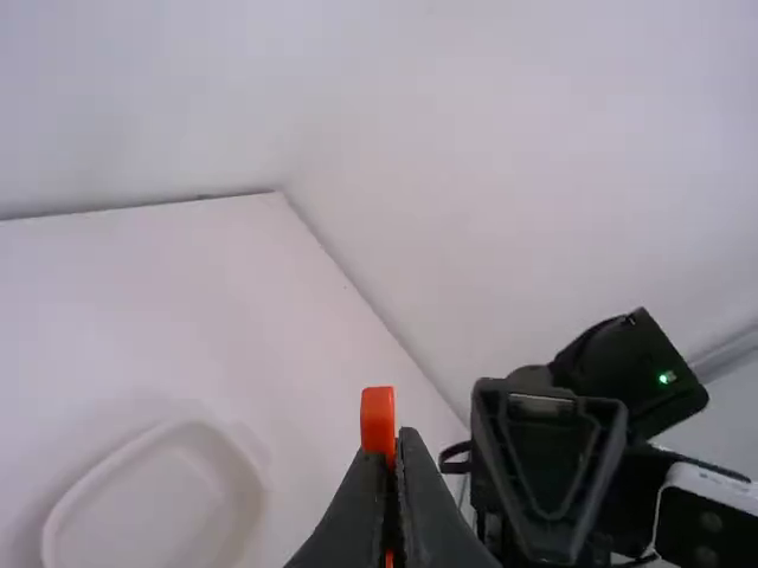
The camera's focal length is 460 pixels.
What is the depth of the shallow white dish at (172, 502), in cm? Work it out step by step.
True size ≈ 17.7 cm
Edges: (66, 492), (262, 492)
Size in pixels = 262 - 66 = 196 px
Distance from the camera = focal length · true size / size in pixels = 460 · 17.7 / 196 = 41.5 cm
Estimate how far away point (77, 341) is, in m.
0.454
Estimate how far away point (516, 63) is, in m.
0.838
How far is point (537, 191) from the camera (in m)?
0.878
